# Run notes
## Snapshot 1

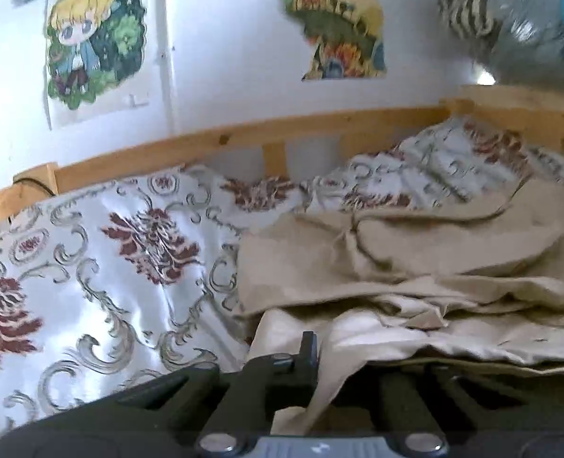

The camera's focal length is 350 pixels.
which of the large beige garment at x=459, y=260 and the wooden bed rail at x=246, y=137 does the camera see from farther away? Farther: the wooden bed rail
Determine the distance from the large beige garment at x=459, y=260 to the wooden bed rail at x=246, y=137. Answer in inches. Somewhere around 21 inches.
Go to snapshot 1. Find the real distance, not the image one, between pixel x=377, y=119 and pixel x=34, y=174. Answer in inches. They're about 31 inches apart.
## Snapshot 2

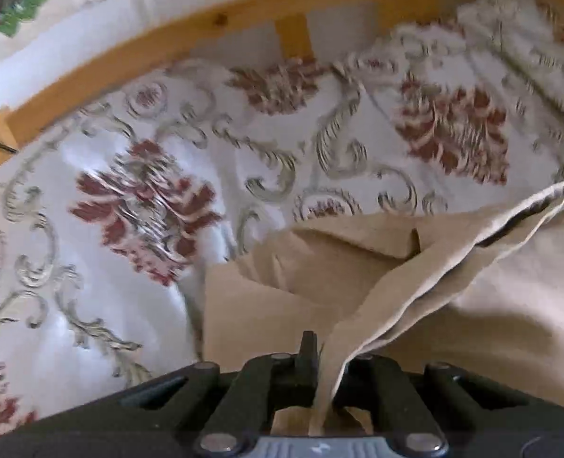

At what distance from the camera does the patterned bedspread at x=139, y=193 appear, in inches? 14 inches, roughly.
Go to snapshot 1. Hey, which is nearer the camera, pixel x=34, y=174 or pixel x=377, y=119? Pixel x=34, y=174 is nearer.
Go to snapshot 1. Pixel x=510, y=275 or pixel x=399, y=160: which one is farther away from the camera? It's pixel x=399, y=160.
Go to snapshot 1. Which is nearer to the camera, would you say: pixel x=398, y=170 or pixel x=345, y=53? Pixel x=398, y=170 is nearer the lens.
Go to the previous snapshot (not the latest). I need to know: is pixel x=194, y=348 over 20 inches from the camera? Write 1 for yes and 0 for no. 0
